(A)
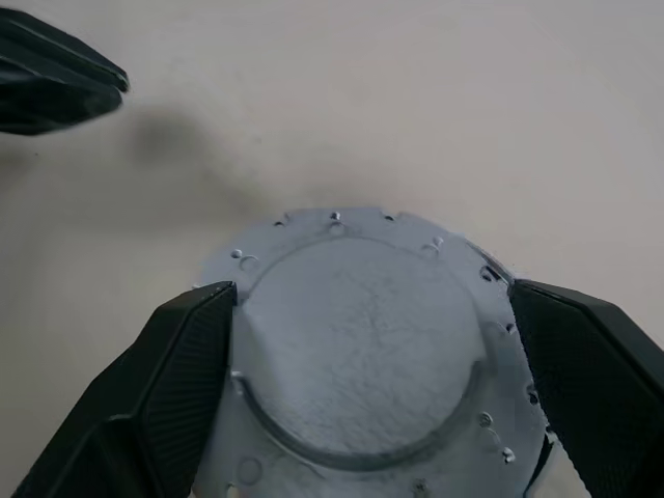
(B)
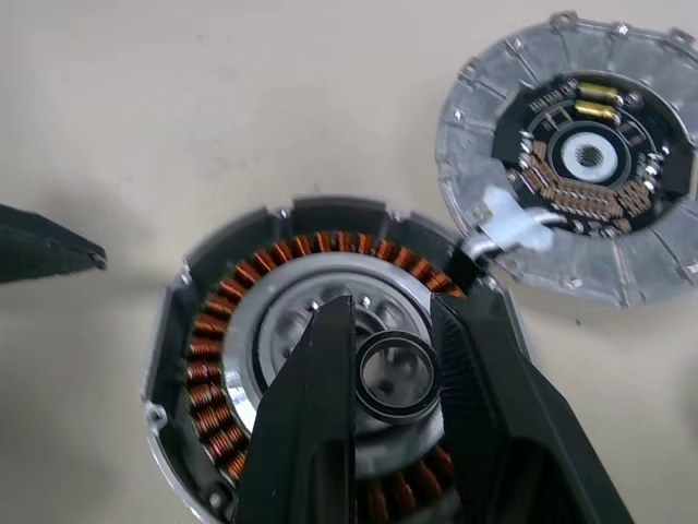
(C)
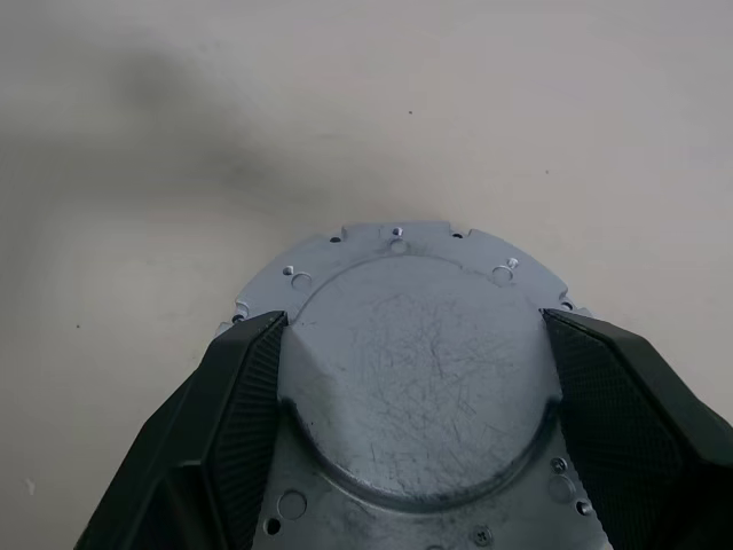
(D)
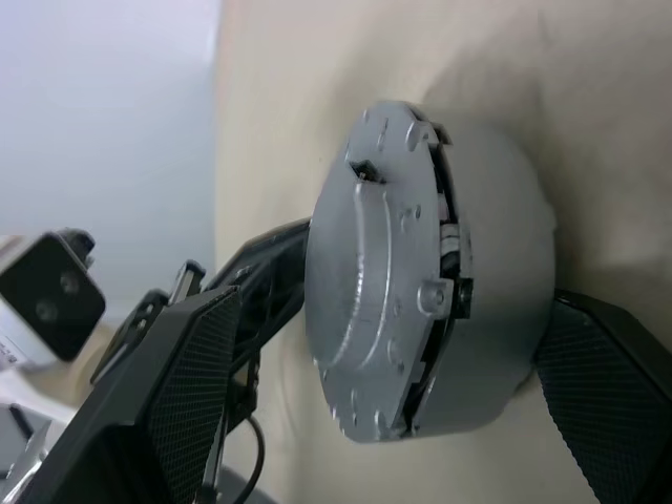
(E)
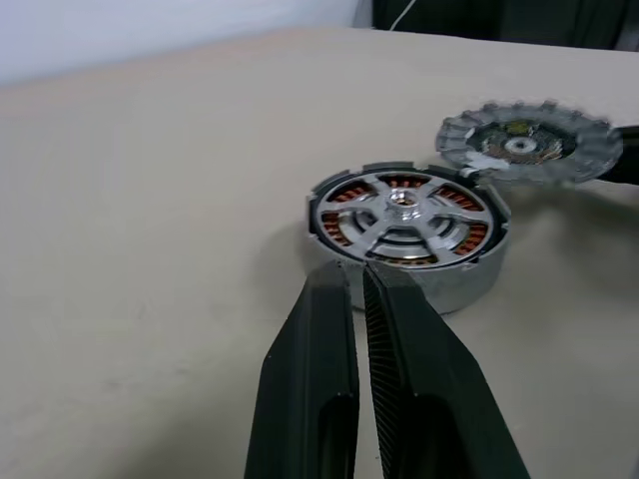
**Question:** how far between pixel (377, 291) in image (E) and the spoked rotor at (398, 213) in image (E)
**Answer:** 4.4 in

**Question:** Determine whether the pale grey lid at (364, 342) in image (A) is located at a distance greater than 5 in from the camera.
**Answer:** no

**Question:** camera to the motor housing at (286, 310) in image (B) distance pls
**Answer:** 4.2 in

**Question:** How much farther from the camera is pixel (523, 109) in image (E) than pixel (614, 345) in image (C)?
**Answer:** 6.5 in

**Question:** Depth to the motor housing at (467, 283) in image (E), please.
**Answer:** 6.7 in

